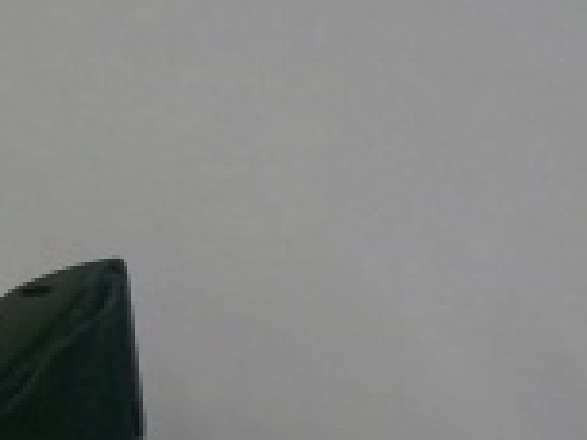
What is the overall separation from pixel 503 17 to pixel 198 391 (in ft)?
0.514

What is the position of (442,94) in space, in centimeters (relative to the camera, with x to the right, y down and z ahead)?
(3.9, -3.3, 21.6)

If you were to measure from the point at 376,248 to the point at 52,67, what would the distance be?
0.080 metres

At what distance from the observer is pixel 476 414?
0.155 metres

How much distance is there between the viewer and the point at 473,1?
24.8 centimetres

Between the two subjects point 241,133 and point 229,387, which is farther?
point 241,133

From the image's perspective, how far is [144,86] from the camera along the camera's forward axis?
194 millimetres

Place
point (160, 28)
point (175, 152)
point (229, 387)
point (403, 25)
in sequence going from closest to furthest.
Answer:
1. point (229, 387)
2. point (175, 152)
3. point (160, 28)
4. point (403, 25)

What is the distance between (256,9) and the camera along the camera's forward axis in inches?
8.72

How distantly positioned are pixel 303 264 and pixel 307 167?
1.07 inches

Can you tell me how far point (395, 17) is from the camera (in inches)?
9.20

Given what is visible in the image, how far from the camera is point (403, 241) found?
0.180 m

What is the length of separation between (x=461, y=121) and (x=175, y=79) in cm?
7.0

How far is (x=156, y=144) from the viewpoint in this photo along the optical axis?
0.183 meters

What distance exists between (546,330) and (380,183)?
49mm

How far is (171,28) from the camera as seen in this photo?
20.8 centimetres

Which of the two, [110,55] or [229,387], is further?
[110,55]

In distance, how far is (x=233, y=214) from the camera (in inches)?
6.86

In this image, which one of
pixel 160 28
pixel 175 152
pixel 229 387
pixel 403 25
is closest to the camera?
pixel 229 387

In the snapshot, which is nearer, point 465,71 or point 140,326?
point 140,326

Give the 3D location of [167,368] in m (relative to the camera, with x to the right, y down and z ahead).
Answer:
(-0.021, 0.026, 0.149)

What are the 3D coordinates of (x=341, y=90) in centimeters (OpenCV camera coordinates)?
(1.2, -3.2, 20.8)
